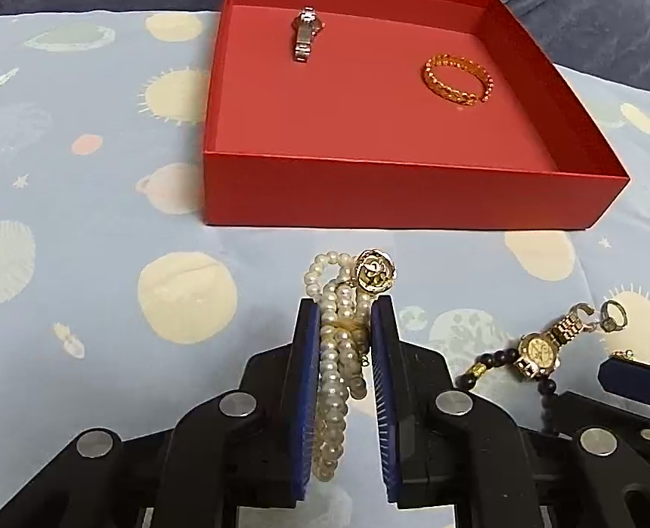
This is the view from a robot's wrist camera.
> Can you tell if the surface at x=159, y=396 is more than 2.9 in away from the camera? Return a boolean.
true
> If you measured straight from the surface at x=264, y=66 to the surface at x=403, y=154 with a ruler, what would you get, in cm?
11.9 cm
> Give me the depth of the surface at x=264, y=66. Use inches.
12.1 in
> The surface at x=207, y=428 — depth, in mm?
77 mm
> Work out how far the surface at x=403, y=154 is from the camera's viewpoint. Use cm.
28.1 cm
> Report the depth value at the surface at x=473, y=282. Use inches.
9.3 in
